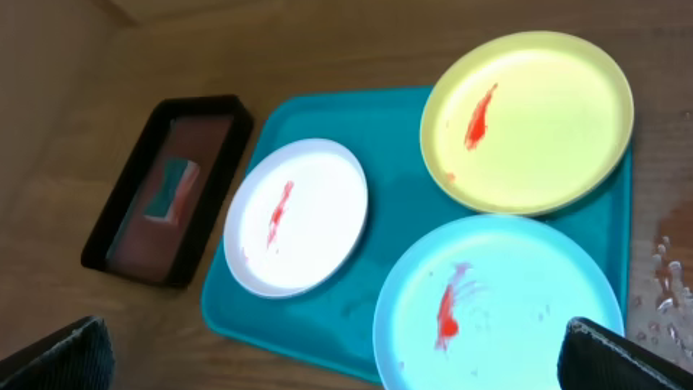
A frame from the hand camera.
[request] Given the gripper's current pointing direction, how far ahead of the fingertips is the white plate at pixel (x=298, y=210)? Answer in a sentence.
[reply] Projected onto the approach axis, the distance from the fingertips to the white plate at pixel (x=298, y=210) comes to 39.9 cm.
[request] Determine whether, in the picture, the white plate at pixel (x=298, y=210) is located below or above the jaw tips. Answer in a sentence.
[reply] The white plate at pixel (x=298, y=210) appears above the jaw tips in the picture.
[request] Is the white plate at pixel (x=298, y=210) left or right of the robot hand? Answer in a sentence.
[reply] To bring the tool in line with the white plate at pixel (x=298, y=210), nudge it left.
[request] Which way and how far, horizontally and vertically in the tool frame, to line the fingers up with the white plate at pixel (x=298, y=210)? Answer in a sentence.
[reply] In the gripper's own frame, pointing the fingers straight at the white plate at pixel (x=298, y=210) calls for a shift of 4.4 cm to the left and 19.4 cm down.
